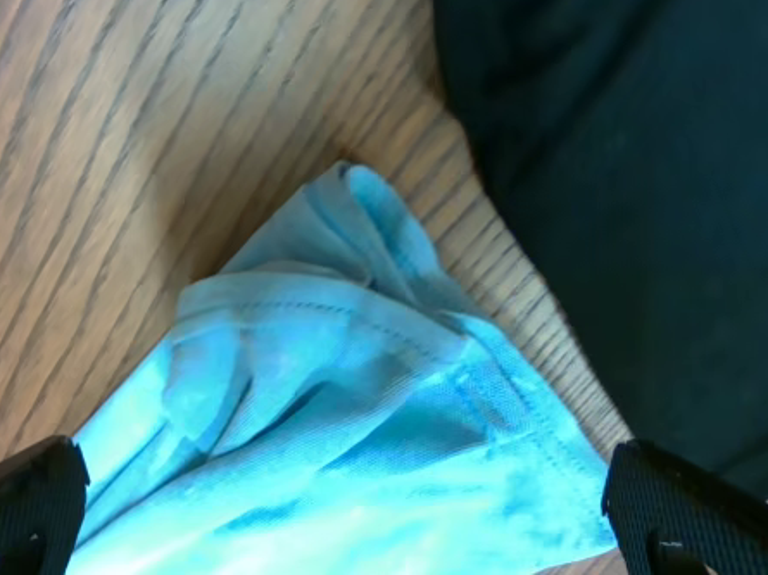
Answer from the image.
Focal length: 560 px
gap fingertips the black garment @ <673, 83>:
15.0 cm.
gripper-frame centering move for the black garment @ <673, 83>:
Right 9.7 cm, up 5.1 cm.
